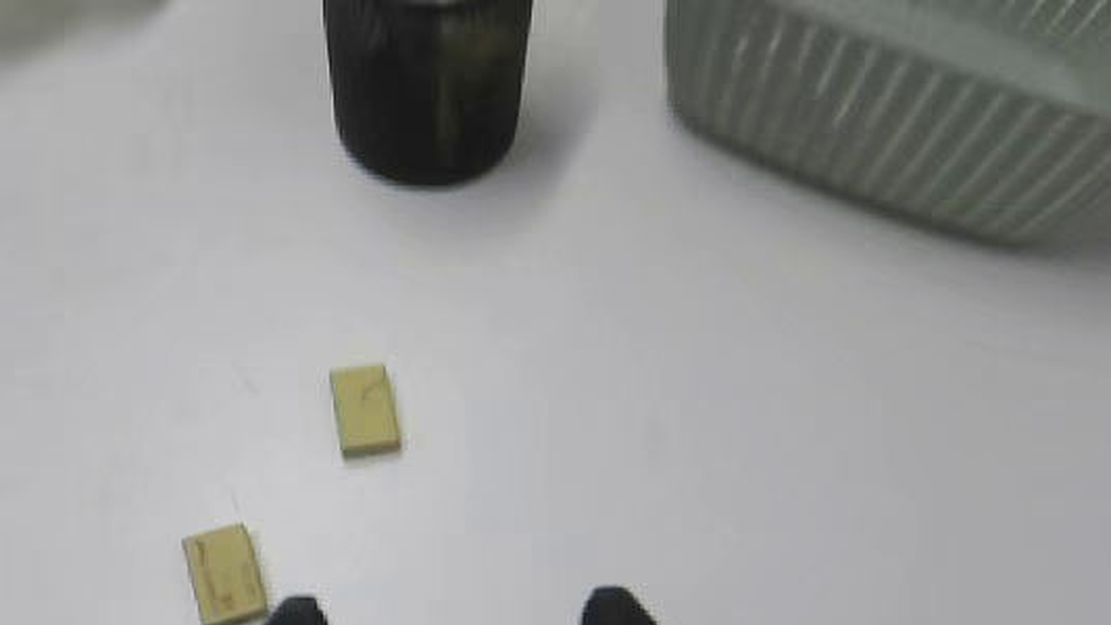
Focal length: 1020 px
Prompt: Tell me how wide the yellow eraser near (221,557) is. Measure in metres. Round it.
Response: 0.02

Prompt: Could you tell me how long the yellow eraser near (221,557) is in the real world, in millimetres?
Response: 32

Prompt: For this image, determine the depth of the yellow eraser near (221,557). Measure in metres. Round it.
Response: 0.34

